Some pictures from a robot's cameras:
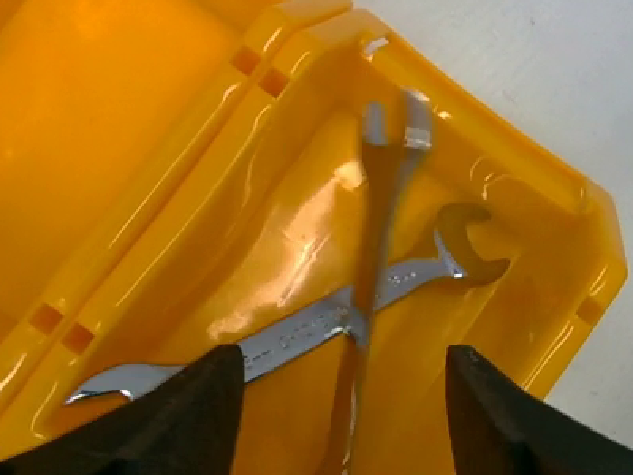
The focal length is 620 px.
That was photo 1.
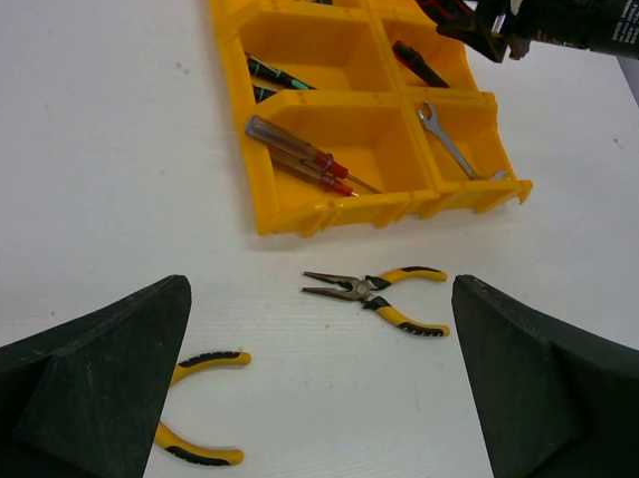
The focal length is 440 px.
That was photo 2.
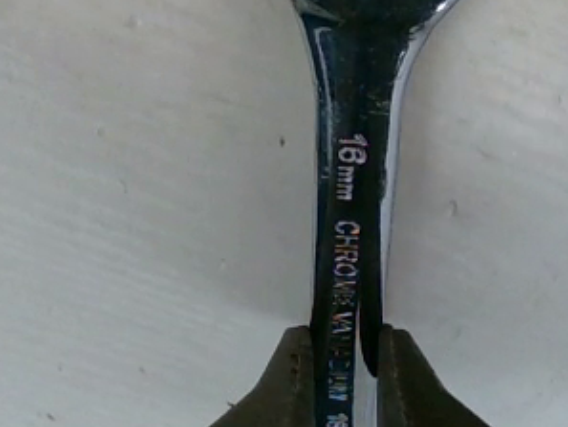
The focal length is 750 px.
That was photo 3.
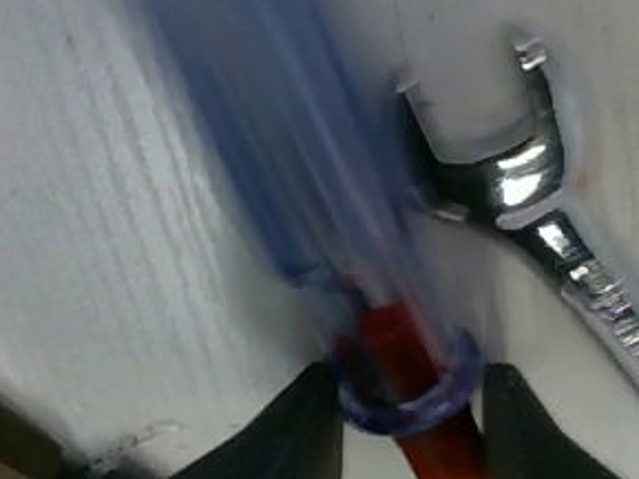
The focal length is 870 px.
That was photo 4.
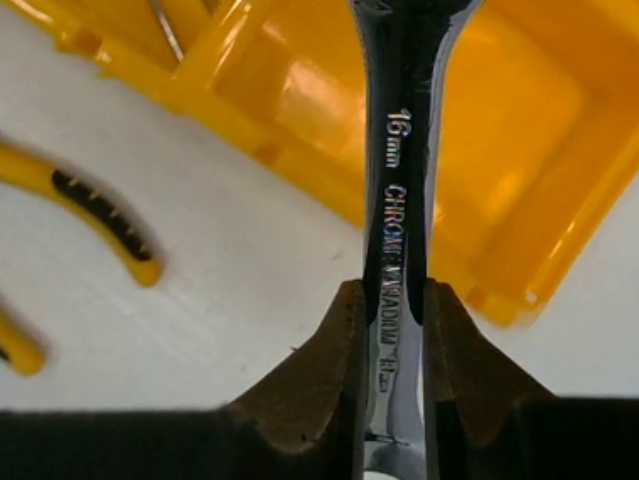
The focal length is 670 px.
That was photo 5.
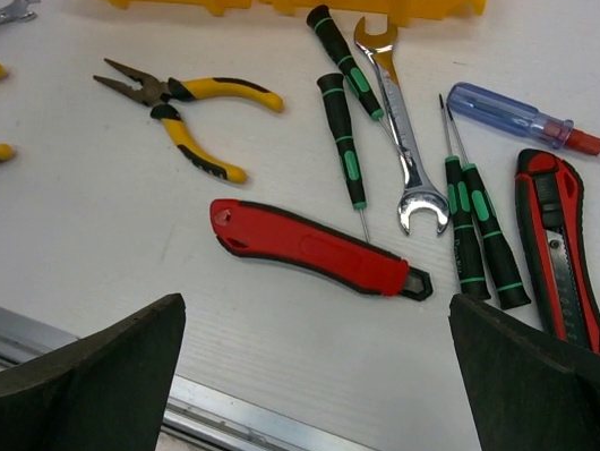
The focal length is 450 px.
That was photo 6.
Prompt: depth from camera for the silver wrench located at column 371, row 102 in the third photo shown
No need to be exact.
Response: It's roughly 118 mm from the lens.

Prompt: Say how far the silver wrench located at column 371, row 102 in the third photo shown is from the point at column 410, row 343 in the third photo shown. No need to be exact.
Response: Around 43 mm.

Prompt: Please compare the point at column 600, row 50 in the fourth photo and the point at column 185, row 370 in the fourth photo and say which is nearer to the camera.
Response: Pretty sure it's the point at column 600, row 50 in the fourth photo.

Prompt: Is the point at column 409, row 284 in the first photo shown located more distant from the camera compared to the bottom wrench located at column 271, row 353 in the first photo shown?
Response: Yes.

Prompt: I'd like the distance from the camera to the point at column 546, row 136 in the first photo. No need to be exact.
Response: Estimated at 252 mm.

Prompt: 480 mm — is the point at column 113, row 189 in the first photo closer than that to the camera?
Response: Yes.

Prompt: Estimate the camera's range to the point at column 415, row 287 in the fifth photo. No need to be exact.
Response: It's 131 mm away.

